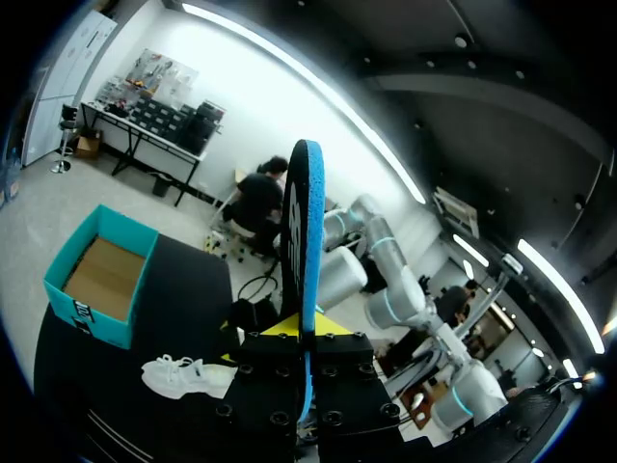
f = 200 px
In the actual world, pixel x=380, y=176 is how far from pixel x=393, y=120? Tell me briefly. 126 cm
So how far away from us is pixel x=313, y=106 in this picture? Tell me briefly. Somewhere near 273 cm.
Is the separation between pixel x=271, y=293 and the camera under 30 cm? no
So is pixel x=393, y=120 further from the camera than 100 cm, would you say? yes
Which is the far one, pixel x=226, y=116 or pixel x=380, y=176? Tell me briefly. Pixel x=380, y=176 is the farther one.
